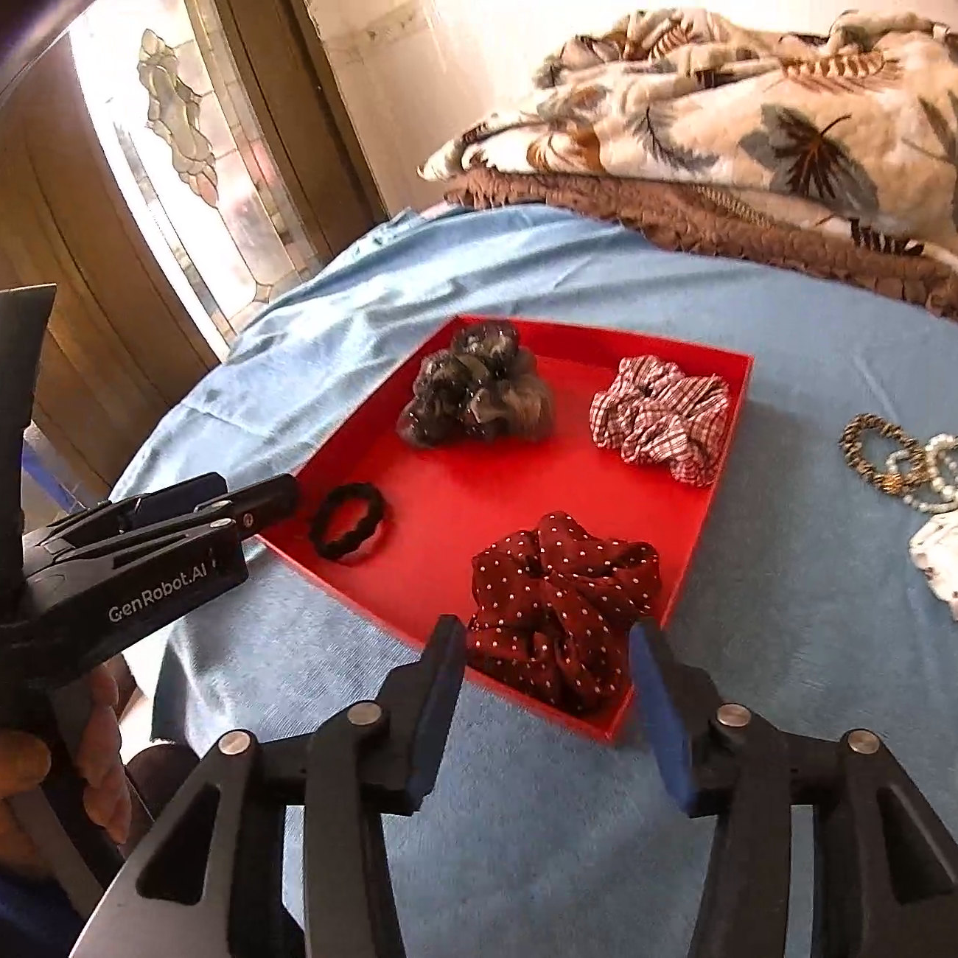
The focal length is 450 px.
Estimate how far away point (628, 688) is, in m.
0.164
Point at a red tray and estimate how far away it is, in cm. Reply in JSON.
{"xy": [480, 487], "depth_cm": 26.6}
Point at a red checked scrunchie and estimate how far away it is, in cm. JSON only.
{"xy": [661, 421], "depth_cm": 23.2}
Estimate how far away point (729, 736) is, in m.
0.070
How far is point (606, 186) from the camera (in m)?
0.466
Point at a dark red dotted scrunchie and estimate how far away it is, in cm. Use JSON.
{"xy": [561, 609], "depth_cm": 16.7}
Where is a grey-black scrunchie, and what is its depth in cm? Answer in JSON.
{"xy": [477, 395], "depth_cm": 25.8}
